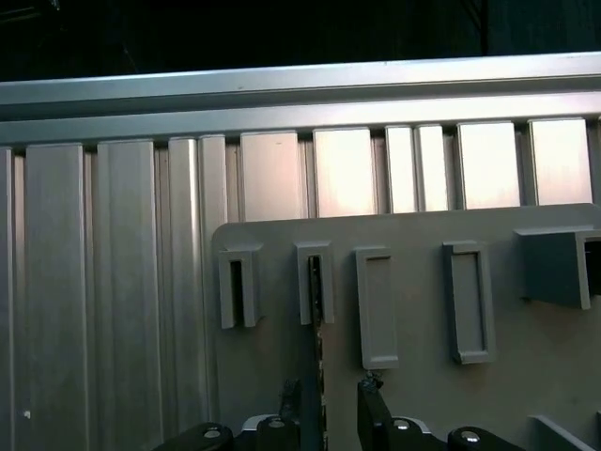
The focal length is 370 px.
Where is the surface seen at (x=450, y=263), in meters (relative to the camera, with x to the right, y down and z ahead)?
(0.075, 0.016, 0.185)

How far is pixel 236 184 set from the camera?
200 millimetres

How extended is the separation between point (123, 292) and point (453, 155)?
0.192 metres

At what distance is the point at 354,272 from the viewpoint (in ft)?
0.623

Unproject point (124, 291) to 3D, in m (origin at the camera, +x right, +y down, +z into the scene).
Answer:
(-0.092, 0.032, 0.196)

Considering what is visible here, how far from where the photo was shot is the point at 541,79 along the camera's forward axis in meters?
0.201

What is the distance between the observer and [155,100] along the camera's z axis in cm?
20.1

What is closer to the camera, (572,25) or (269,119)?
(269,119)

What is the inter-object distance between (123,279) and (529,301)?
0.213 m

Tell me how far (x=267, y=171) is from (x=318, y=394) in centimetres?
11.6

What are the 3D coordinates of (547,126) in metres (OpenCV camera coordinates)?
(0.135, -0.057, 0.200)

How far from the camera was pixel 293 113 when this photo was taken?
199 millimetres

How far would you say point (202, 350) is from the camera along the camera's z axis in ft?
0.638

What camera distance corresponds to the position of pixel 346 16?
40.06 inches

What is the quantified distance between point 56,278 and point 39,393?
0.061 meters

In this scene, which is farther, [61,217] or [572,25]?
[572,25]

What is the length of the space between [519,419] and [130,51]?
3.804 ft

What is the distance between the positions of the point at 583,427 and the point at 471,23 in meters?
1.122

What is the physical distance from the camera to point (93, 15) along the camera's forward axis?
3.313 ft

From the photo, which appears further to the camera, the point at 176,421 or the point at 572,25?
the point at 572,25

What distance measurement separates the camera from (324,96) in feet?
0.658
